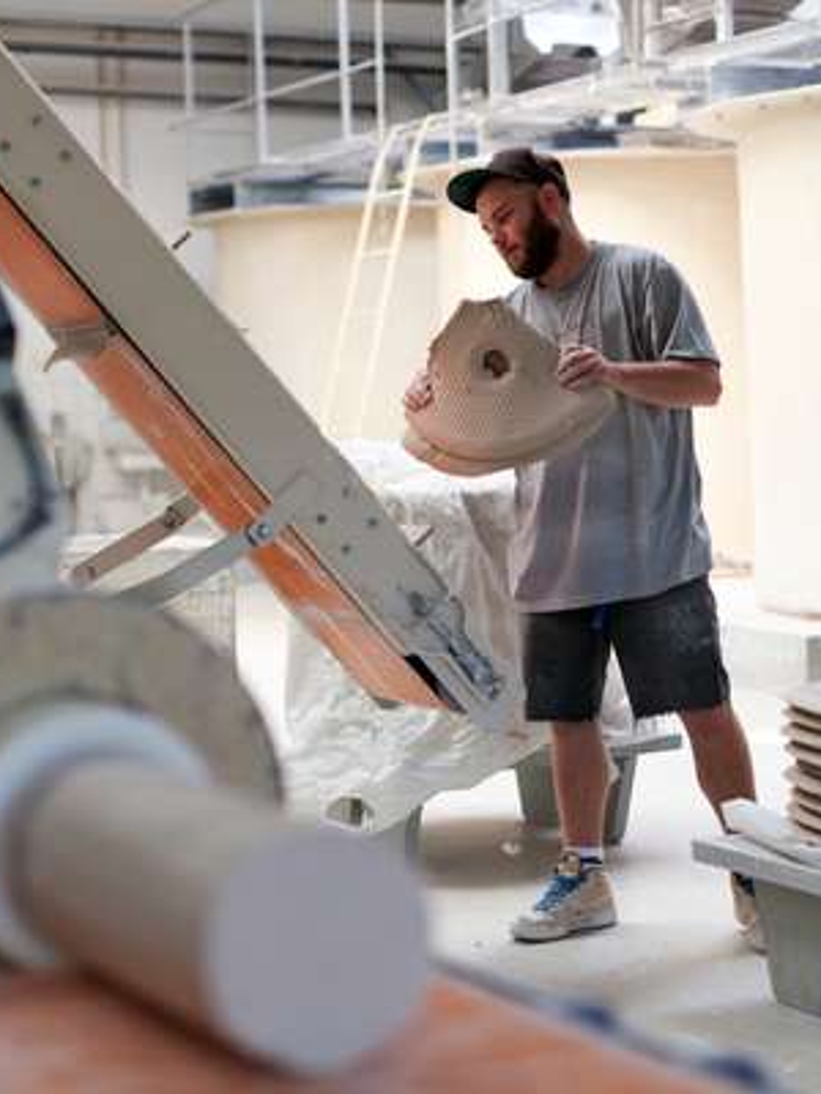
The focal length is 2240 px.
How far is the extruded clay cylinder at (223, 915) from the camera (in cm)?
123.2
